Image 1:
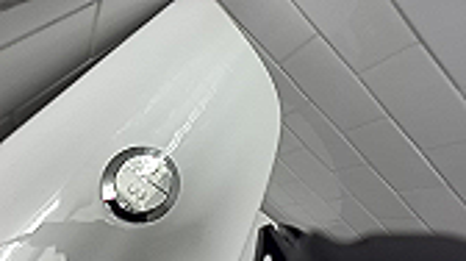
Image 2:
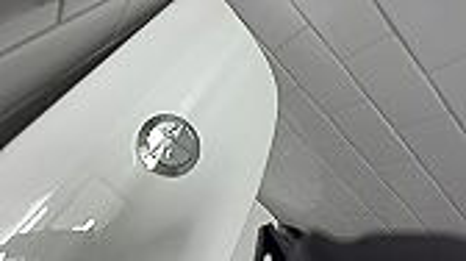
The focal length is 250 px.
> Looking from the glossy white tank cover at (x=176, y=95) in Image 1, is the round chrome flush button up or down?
down
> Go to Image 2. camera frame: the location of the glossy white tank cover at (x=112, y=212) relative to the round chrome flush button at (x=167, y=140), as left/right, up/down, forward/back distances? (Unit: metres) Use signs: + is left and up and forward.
(0.032, -0.053, -0.039)
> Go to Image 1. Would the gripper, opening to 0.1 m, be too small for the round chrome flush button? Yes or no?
no
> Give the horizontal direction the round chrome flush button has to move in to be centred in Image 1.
right
